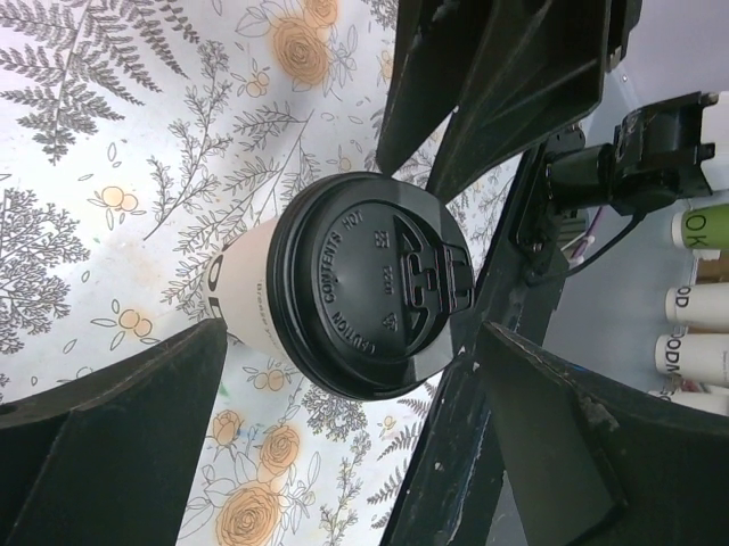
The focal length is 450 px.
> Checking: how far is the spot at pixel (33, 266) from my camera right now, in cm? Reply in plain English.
Looking through the camera, the spot at pixel (33, 266) is about 19.7 cm away.
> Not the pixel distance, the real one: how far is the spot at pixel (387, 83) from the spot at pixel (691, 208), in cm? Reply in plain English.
In the real scene, the spot at pixel (387, 83) and the spot at pixel (691, 208) are separated by 69.3 cm, point to point.
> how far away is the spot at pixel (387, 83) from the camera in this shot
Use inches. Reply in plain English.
The depth of the spot at pixel (387, 83) is 13.3 in.
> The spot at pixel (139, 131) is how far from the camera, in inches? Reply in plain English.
From the viewpoint of this photo, the spot at pixel (139, 131) is 8.9 in away.
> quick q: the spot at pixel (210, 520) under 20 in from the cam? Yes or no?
yes
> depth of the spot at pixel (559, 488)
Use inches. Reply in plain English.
The camera sees the spot at pixel (559, 488) at a depth of 3.6 in.
